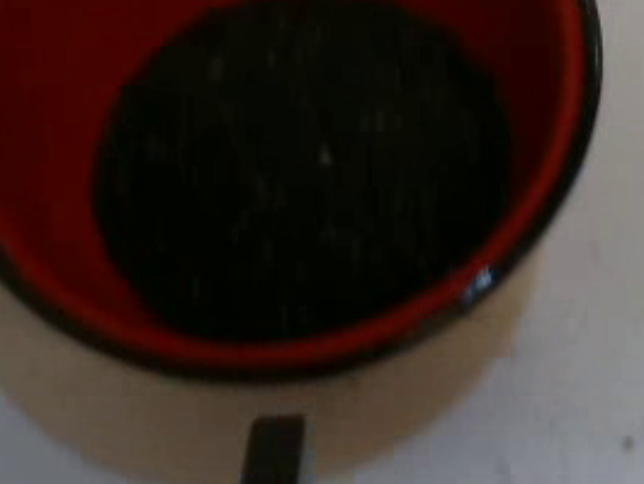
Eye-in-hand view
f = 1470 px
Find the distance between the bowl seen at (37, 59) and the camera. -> ~37.4 cm
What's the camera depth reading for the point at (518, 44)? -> ~36.2 cm
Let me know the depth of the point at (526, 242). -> ~31.7 cm
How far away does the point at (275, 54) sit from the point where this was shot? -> ~38.0 cm
